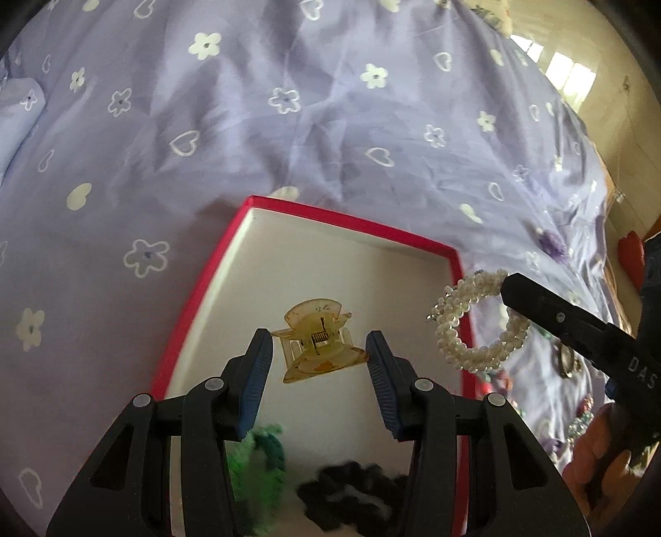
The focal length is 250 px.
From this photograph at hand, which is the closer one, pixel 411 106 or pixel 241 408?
pixel 241 408

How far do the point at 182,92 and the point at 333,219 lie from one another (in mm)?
257

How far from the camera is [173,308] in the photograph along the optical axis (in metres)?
0.165

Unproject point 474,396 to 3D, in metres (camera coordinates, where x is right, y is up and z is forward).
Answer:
(0.114, -0.091, 0.145)

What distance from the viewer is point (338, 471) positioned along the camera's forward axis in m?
0.114

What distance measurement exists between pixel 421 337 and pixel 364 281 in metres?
0.069

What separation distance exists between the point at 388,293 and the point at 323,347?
0.406 feet

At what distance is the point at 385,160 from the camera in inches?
11.67

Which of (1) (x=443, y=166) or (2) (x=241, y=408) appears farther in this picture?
(1) (x=443, y=166)

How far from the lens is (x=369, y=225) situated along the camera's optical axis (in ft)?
0.763

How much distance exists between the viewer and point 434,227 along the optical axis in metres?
0.266

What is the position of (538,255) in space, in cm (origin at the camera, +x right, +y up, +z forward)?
(36.0, 2.7, 30.3)

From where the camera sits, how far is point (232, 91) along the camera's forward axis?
0.810ft

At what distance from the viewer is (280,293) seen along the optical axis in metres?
0.200

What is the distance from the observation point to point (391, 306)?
0.680 feet

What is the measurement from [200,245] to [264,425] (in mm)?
150

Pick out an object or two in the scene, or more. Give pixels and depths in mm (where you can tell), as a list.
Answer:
- black scrunchie [351,491]
- purple bedspread [288,123]: 283 mm
- bracelet [462,326]
- green scrunchie [256,454]: 121 mm
- red-rimmed box [355,225]: 235 mm
- purple scrunchie [552,244]

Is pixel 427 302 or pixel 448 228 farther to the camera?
pixel 448 228
